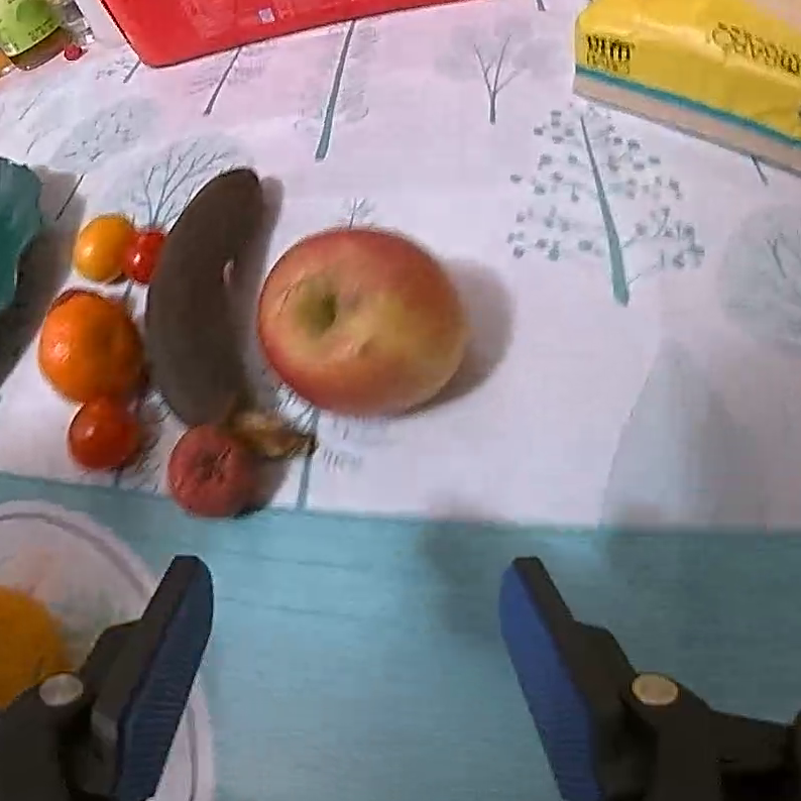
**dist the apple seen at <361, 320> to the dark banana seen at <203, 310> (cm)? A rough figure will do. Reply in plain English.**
The apple seen at <361, 320> and the dark banana seen at <203, 310> sit about 8 cm from each other.

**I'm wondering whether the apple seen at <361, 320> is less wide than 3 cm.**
No

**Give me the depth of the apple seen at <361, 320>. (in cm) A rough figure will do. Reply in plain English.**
The distance between the lens and the apple seen at <361, 320> is 18 cm.

